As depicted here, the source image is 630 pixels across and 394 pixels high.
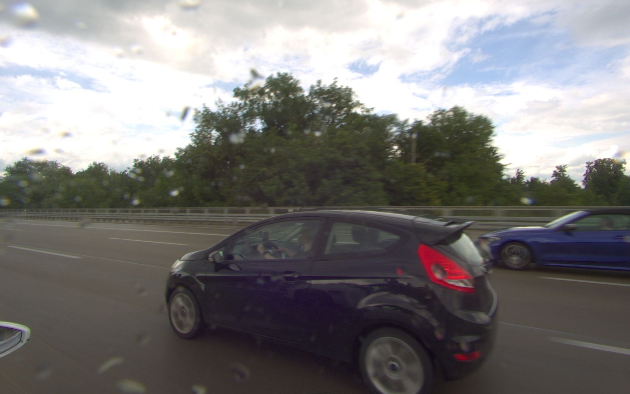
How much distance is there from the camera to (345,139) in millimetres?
27696

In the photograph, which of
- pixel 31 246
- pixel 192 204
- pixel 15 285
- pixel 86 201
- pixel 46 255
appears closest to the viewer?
pixel 15 285

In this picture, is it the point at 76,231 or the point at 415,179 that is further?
the point at 415,179

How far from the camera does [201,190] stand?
31.4 meters

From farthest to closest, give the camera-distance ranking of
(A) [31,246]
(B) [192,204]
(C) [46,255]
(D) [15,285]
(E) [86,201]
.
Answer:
(E) [86,201]
(B) [192,204]
(A) [31,246]
(C) [46,255]
(D) [15,285]

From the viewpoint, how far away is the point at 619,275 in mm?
7107

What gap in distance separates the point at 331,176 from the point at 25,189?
7587 cm

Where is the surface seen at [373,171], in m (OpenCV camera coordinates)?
(4.78, -2.48, 26.42)

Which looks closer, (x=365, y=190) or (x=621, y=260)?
(x=621, y=260)

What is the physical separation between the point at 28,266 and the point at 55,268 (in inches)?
34.8

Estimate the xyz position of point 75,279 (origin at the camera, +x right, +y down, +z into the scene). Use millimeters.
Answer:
(-5002, 1537, 6717)

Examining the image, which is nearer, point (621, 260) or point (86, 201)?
point (621, 260)

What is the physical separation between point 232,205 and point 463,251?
30352 mm

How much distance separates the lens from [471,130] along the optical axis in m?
38.2

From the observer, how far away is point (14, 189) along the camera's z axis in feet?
225

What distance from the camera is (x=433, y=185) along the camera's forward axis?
95.4 feet

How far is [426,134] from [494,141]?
289 inches

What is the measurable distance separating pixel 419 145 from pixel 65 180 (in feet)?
241

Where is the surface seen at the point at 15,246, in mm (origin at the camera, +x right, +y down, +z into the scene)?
(-11796, 1632, 12691)

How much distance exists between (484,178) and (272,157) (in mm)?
22035

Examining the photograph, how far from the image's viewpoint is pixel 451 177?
3485 cm

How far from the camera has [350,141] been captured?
29.0m

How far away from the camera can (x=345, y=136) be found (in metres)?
28.5
